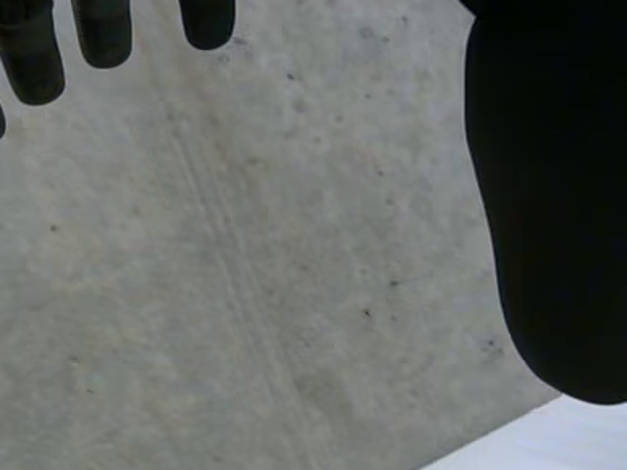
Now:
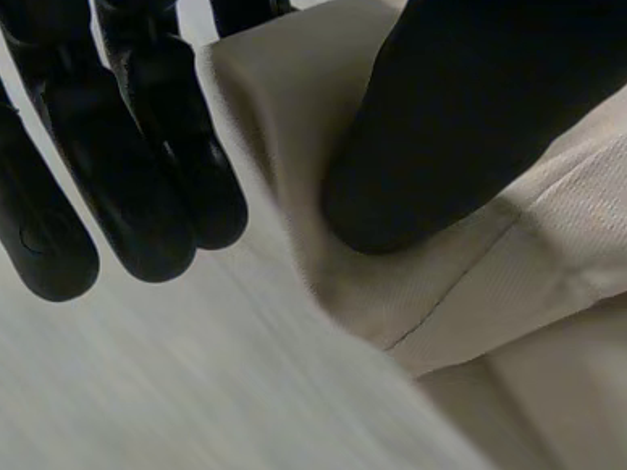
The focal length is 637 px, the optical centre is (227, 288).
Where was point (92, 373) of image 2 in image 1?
[18, 212]
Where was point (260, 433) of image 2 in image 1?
[169, 321]
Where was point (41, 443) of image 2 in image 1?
out of view
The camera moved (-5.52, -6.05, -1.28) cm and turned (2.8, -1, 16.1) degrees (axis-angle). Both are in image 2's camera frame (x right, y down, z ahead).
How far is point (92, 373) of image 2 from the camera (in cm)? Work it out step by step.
Match in image 1: (18, 212)
Lens distortion: small
Without the rotation = (18, 212) rotated by (-2.8, 1, -16.1) degrees = (22, 302)
Disparity in y = 302 − 373 = -71 px
Pixels from centre = 302 − 288 = 14 px
Depth = (focal length × move down − pixels from centre × move ahead) / disparity = (637 × (-6.05) − 14 × (-1.28)) / (-71) = (-3853.85 − (-17.92)) / (-71) = -3835.93 / (-71) = 54.0 cm
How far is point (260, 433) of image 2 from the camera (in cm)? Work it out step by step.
Match in image 1: (169, 321)
Lens distortion: small
Without the rotation = (169, 321) rotated by (-2.8, 1, -16.1) degrees = (196, 365)
Disparity in y = 365 − 433 = -68 px
Pixels from centre = 365 − 288 = 77 px
Depth = (focal length × move down − pixels from centre × move ahead) / disparity = (637 × (-6.05) − 77 × (-1.28)) / (-68) = (-3853.85 − (-98.56)) / (-68) = -3755.29 / (-68) = 55.2 cm
